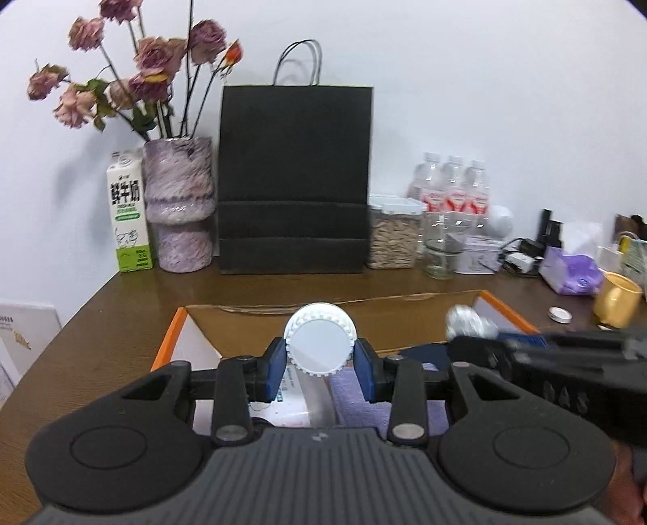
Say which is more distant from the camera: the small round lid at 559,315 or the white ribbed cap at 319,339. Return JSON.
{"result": "small round lid"}
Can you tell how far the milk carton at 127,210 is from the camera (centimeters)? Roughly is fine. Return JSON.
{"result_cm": 46}
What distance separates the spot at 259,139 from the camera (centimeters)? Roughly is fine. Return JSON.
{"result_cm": 45}
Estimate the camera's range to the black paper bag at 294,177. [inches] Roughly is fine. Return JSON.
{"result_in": 19}
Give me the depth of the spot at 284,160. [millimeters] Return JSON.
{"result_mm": 463}
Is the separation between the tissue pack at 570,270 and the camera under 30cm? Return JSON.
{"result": false}
